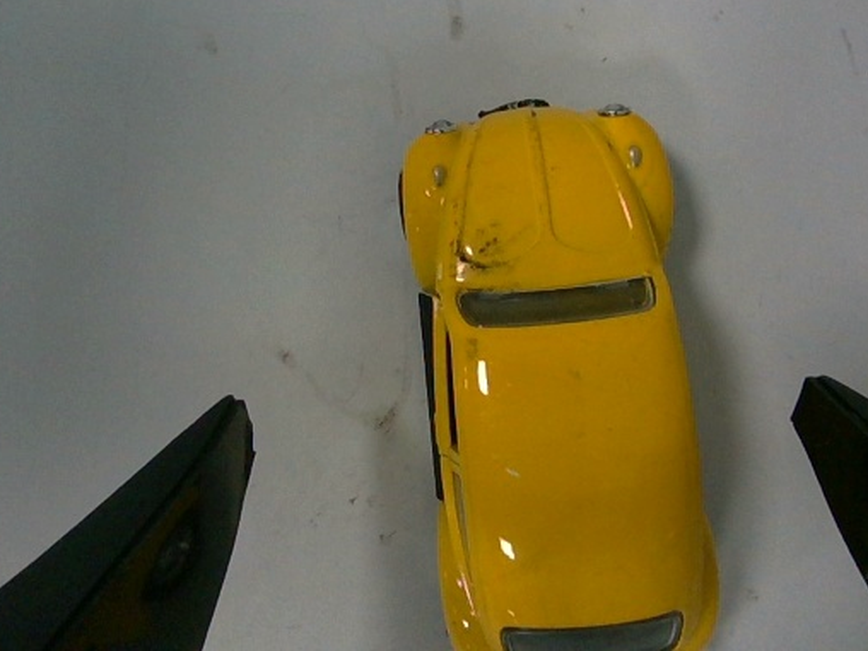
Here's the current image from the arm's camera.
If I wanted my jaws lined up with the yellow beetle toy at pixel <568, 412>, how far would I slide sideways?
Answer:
It's 0.011 metres right.
